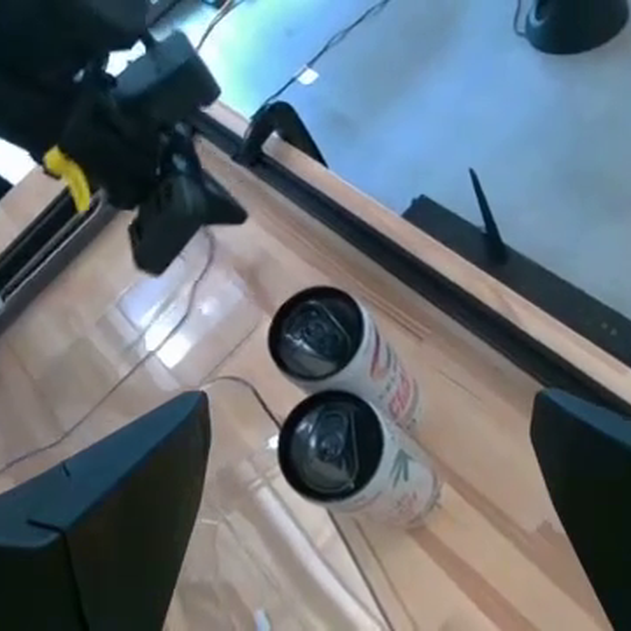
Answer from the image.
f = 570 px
The forward offset of the can at (354, 465) from the gripper's fingertips along the approach axis is 5.0 inches.
The gripper, to aim squarely at the can at (354, 465), must move in the image down.
